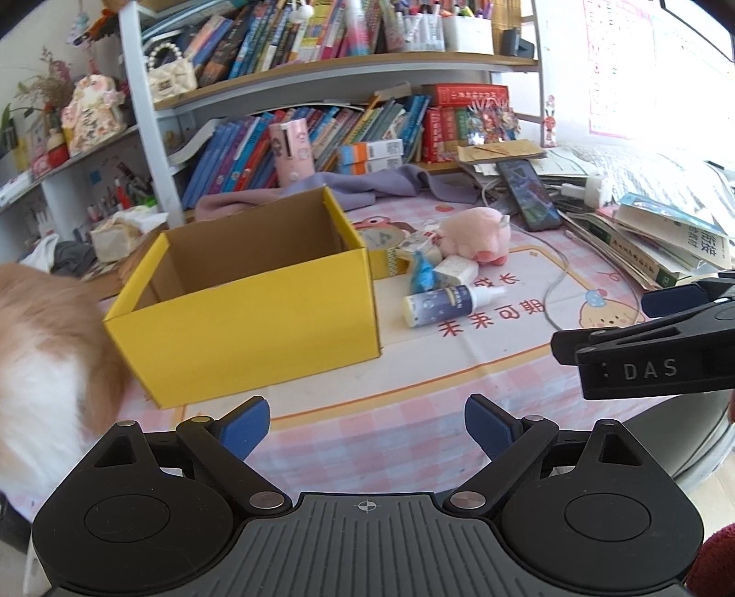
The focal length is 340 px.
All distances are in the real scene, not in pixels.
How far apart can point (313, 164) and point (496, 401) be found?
64.9 centimetres

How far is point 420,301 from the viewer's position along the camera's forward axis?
349mm

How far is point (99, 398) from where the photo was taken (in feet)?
0.94

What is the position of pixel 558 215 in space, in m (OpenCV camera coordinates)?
(0.339, -0.183, 0.528)

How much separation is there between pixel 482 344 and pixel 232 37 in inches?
31.81

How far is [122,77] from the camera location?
1.665 ft

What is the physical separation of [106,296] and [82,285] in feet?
0.70

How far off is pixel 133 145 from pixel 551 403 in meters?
1.18

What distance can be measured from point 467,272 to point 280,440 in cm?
28.3

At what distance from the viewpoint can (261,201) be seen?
0.63 meters

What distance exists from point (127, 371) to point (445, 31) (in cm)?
87.0

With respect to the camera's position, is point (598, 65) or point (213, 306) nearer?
point (213, 306)

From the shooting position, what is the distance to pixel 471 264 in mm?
410

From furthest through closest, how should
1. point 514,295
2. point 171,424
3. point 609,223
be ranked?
point 609,223 > point 514,295 > point 171,424

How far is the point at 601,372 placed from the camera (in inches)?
3.94

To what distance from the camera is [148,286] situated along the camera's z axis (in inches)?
12.93

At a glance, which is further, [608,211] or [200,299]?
[608,211]

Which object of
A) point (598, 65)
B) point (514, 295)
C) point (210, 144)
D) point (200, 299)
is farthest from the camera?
point (598, 65)

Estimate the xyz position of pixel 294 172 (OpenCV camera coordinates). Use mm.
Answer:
(-163, -314, 688)

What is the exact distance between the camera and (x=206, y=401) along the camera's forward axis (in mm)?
307

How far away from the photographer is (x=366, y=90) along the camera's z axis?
79.0 cm

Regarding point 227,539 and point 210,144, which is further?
point 210,144

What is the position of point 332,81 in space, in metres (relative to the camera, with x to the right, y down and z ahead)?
(-0.100, -0.636, 0.766)
